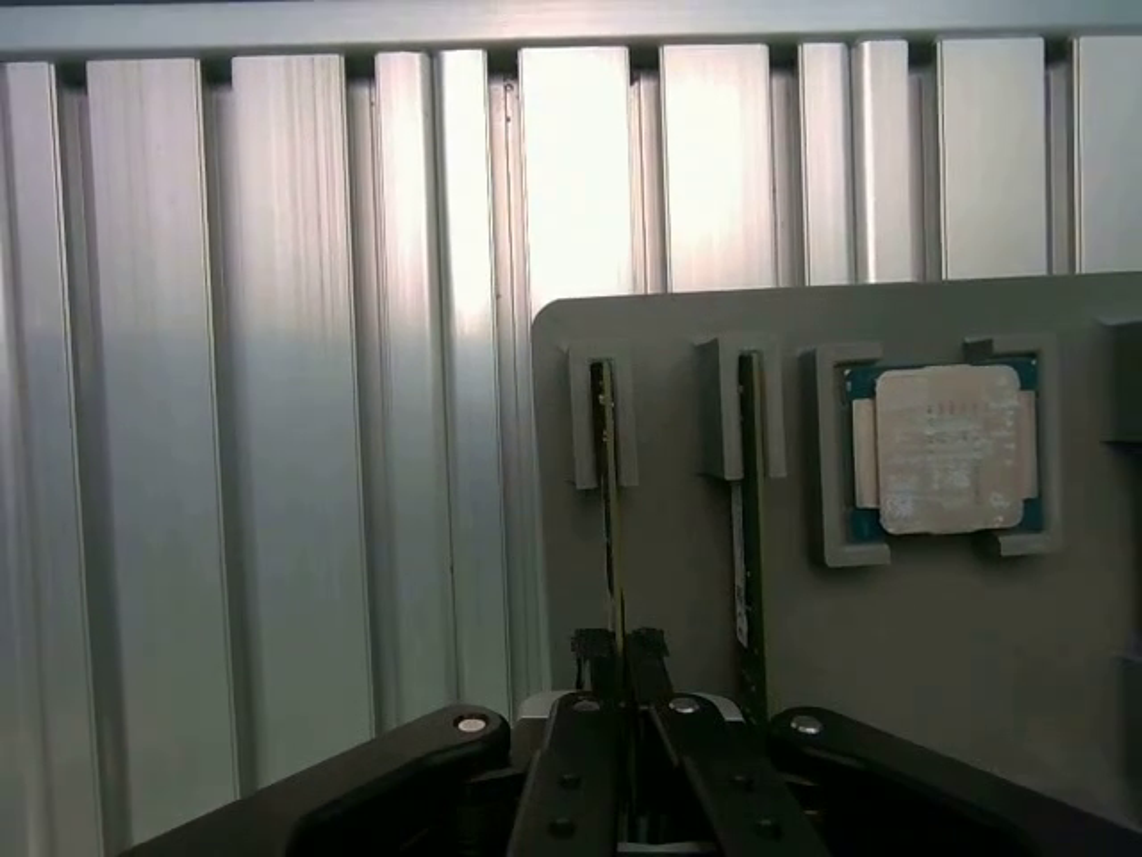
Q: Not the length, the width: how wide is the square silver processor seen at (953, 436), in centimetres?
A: Roughly 3.9cm.
